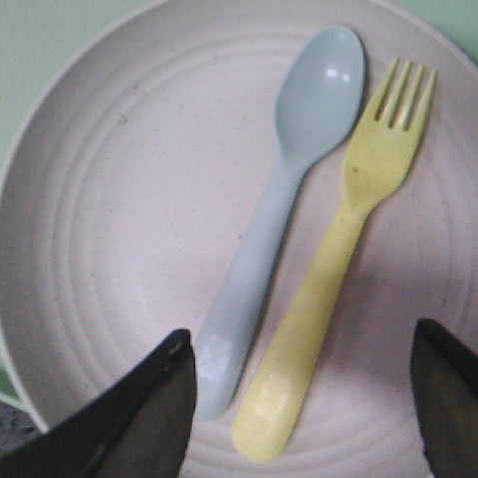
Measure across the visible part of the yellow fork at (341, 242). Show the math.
True span ≈ 16.0 cm
Edge pixels: (249, 457), (417, 66)
Span in pixels = sqrt((417 - 249)^2 + (457 - 66)^2) = 426 px
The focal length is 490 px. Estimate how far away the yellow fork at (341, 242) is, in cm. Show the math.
Distance from the camera = focal length * true span / span in pixels = 490 * 16.0 / 426 = 18.4 cm
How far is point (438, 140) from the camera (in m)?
0.19
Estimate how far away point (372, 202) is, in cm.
18.7
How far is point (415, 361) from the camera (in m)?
0.11
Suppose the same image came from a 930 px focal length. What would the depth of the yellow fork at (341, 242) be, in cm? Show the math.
Distance from the camera = focal length * true span / span in pixels = 930 * 16.0 / 426 = 34.9 cm
